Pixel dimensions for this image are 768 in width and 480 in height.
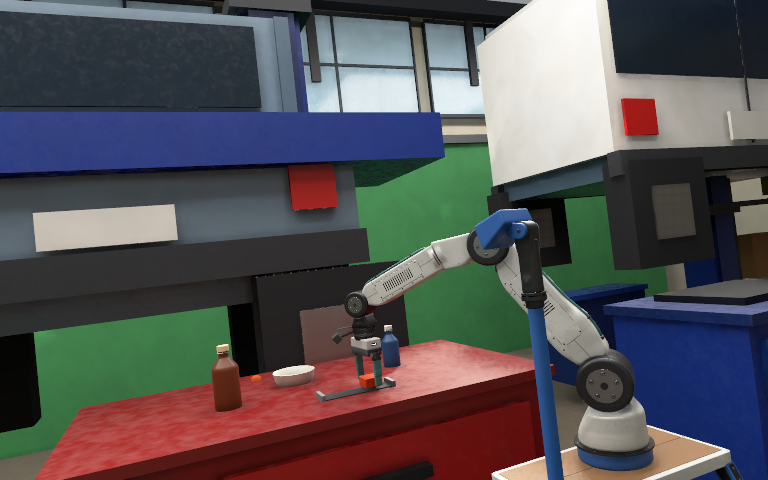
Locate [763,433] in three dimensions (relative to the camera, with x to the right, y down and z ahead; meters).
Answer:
(1.309, 0.667, 1.815)

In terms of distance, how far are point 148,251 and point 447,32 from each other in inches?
212.99

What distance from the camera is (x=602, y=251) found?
721.9 centimetres

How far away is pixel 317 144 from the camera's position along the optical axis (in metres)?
2.11

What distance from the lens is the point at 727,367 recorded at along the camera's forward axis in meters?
1.90

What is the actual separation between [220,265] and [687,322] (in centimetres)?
179.5

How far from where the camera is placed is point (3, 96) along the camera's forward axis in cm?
184.8

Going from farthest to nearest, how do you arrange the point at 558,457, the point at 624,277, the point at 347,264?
1. the point at 624,277
2. the point at 347,264
3. the point at 558,457

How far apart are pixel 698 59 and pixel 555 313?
319.3cm

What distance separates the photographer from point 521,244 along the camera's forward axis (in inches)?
42.83

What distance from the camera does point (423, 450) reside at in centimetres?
143.1

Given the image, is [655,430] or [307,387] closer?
[655,430]

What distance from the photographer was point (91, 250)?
1.86 meters

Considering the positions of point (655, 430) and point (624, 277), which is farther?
point (624, 277)

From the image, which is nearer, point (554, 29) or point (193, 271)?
point (193, 271)

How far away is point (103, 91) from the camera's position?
1.97m

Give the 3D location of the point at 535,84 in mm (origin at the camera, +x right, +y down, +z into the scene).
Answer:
(1109, -1138, 3851)

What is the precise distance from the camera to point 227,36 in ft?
7.09

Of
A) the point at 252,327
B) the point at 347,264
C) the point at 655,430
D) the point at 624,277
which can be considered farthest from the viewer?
the point at 624,277

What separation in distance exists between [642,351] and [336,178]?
4.908 feet

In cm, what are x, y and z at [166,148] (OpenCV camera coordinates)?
(-78.0, -32.8, 188.8)

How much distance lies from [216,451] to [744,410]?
1786 mm

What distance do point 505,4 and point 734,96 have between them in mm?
3433
